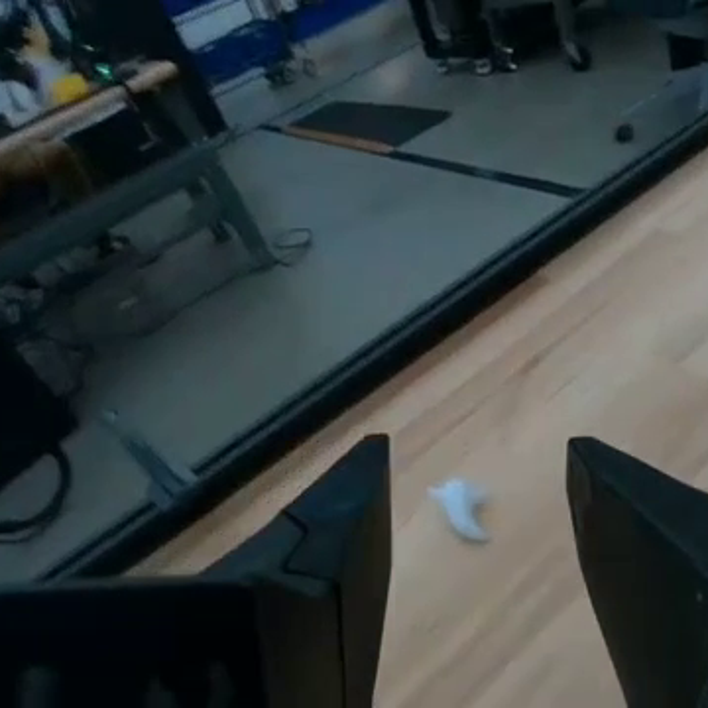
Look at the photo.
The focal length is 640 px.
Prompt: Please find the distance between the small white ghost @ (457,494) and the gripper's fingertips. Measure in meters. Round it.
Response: 0.19 m

